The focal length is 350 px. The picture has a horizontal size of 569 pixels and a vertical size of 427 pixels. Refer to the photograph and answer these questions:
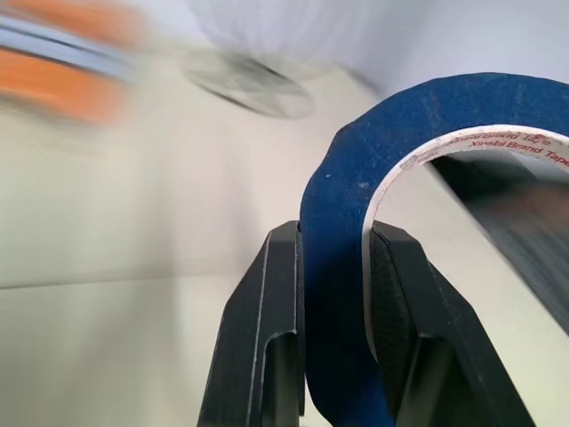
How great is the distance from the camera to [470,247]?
1.235 ft

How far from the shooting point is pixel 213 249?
268mm

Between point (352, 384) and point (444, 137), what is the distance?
2.55 inches

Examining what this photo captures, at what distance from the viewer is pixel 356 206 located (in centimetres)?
8.8

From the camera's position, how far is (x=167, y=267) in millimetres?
245

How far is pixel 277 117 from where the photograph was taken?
1.449 ft

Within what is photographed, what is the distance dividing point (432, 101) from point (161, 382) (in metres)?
0.188

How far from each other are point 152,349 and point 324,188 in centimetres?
16.5

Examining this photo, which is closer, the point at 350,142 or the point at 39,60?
the point at 350,142

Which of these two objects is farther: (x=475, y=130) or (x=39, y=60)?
(x=39, y=60)

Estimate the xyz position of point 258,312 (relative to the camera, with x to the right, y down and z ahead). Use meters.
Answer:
(-0.004, 0.018, 0.063)

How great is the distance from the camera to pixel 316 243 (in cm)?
8.5

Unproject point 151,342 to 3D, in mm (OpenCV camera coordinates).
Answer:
(-75, 76, 204)

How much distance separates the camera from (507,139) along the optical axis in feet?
0.304

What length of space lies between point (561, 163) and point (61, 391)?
23.0cm

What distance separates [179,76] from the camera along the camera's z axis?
44.2 centimetres

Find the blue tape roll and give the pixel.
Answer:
(355, 267)
